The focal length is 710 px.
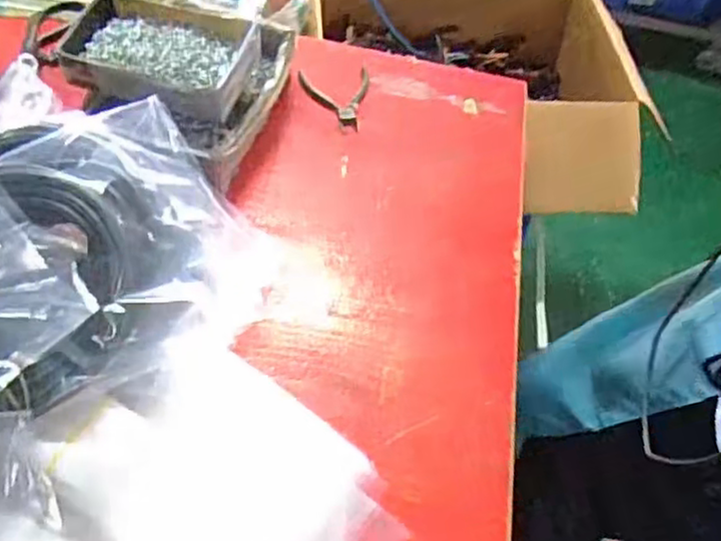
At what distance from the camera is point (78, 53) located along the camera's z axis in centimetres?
80.9

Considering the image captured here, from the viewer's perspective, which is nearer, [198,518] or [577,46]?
[198,518]

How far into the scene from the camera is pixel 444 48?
1382mm

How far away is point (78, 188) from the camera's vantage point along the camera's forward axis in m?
0.623

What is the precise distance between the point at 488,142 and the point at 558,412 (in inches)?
13.75

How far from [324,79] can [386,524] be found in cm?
58.8

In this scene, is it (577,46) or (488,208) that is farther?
(577,46)

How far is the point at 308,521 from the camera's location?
627 mm

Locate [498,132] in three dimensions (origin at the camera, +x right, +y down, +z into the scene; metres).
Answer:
(0.178, -0.179, 0.933)

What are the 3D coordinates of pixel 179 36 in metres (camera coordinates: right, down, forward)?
(-0.215, -0.278, 0.829)

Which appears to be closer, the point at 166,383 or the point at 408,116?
the point at 166,383

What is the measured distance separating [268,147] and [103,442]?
0.422m

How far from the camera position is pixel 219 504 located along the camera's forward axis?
62.5 centimetres

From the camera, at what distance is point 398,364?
2.383ft

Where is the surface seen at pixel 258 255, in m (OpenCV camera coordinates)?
(-0.111, -0.016, 0.766)

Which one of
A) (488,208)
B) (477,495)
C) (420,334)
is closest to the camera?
(477,495)

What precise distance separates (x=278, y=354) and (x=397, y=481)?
170 mm

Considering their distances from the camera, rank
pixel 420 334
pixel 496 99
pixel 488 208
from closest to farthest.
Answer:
pixel 420 334
pixel 488 208
pixel 496 99

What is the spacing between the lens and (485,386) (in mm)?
719

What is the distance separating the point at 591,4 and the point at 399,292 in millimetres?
782

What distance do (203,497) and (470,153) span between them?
0.534m

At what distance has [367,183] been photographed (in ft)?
2.882

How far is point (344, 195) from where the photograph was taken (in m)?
0.865
